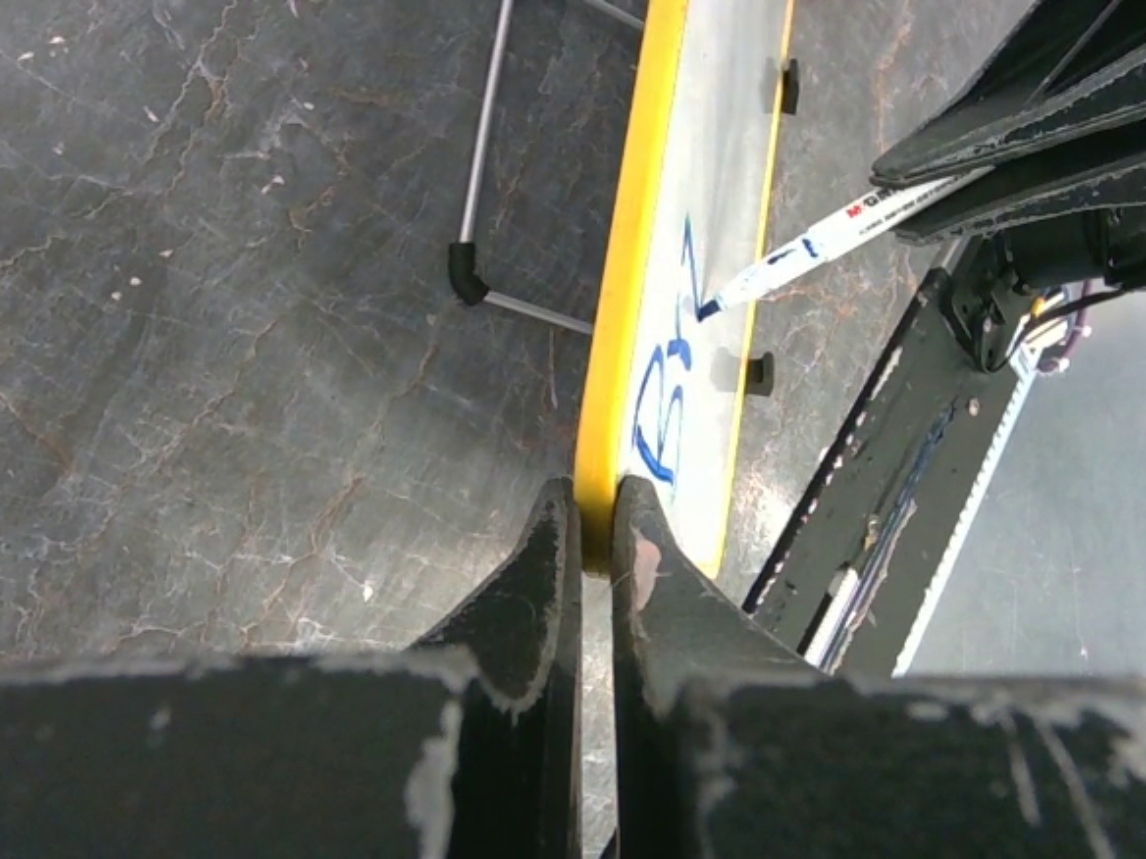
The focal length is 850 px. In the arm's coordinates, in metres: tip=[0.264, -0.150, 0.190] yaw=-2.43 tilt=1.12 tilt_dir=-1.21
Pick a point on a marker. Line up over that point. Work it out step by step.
Marker: pixel (884, 206)
Where the gripper would land: (306, 498)
Gap right in the picture: about 0.085 m
Gap up in the picture: about 0.069 m
Picture right, in the arm's axes = (cos(yaw), sin(yaw)) = (cos(-2.43), sin(-2.43)) = (-0.757, -0.653)
Picture up, in the arm's axes = (-sin(yaw), cos(yaw)) = (0.653, -0.757)
Move = gap right * picture right + gap up * picture up = 0.085 * (-0.757, -0.653) + 0.069 * (0.653, -0.757) = (-0.019, -0.108) m
New position = tip + move = (0.264, -0.150) + (-0.019, -0.108) = (0.245, -0.258) m
Distance to move = sqrt((-0.019)^2 + (-0.108)^2) = 0.110 m
Lined up before moving (within 0.02 m)? 0.110 >= 0.02, so no
